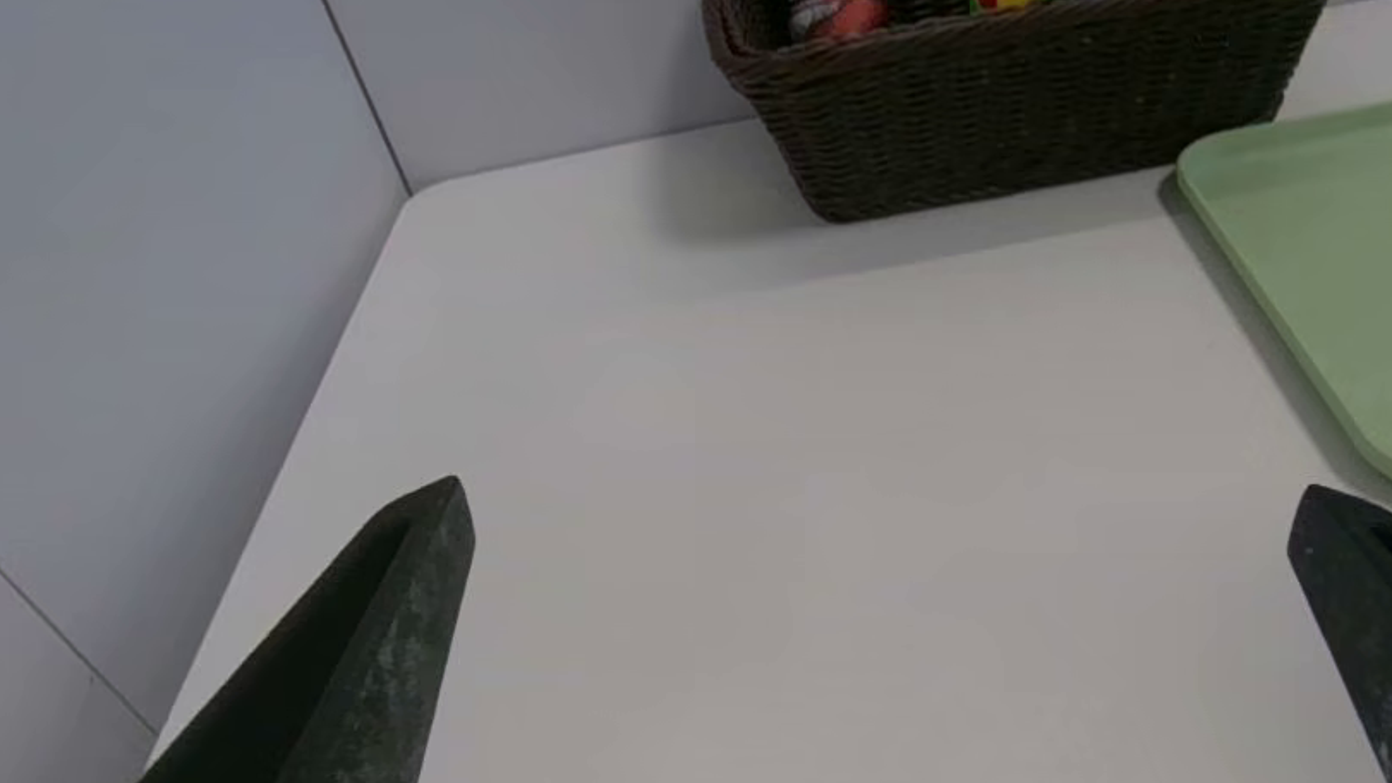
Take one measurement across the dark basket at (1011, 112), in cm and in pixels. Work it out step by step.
Physical size ≈ 26.0 cm
Edge pixels: (727, 77), (1298, 57)
Apparent size = sqrt((1298 - 727)^2 + (77 - 57)^2) = 571 px
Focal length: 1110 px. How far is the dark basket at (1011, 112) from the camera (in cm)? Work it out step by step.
Distance = focal length * physical size / apparent size = 1110 * 26.0 / 571 = 50.5 cm
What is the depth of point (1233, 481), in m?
0.38
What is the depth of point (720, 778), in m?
0.33
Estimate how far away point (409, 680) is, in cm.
10.1
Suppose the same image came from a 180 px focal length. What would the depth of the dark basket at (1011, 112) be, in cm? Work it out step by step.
Distance = focal length * physical size / apparent size = 180 * 26.0 / 571 = 8.2 cm
